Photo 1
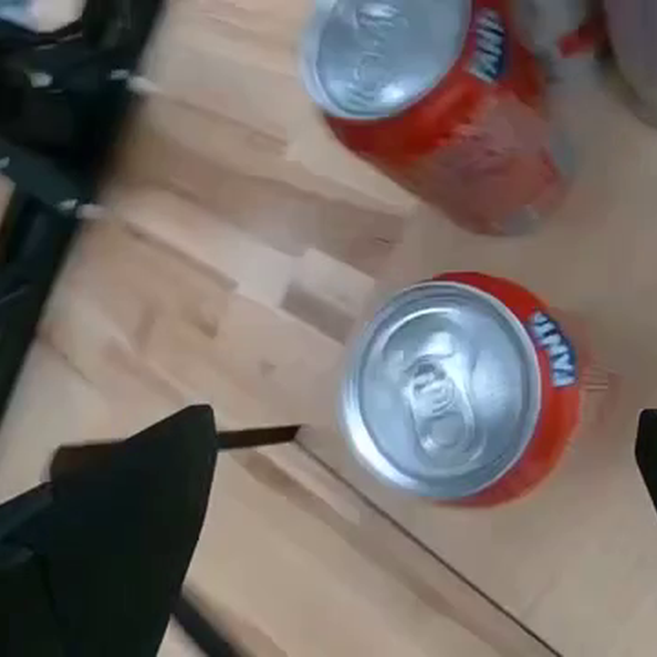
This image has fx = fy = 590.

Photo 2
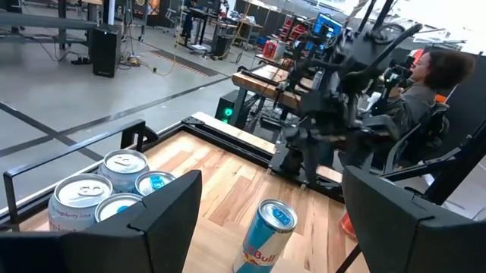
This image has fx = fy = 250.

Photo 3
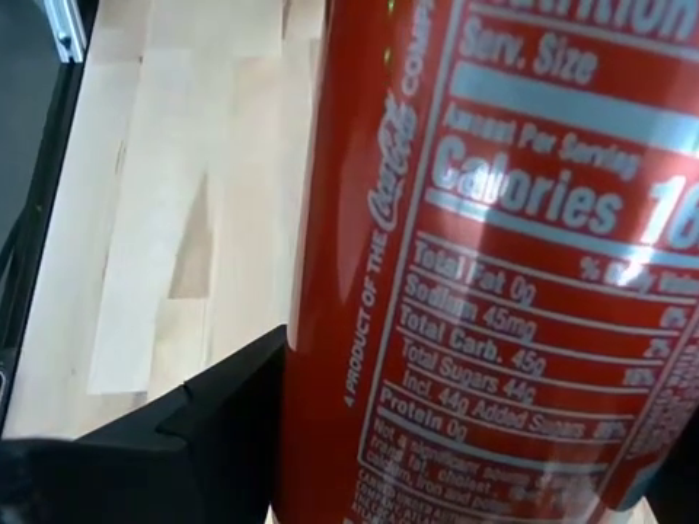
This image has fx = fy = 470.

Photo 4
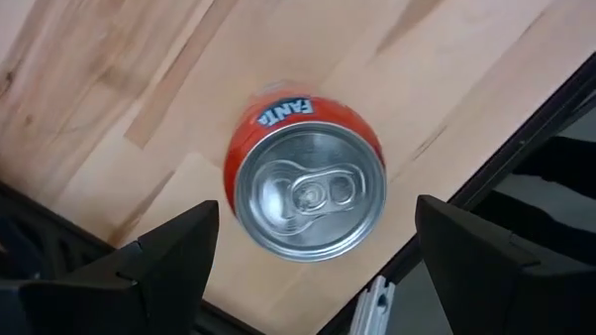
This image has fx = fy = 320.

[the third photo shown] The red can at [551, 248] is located 6 cm from the end effector's fingertips.
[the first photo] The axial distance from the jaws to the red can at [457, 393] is 4 cm.
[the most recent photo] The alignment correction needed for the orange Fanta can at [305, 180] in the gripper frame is 0 cm to the left and 1 cm up.
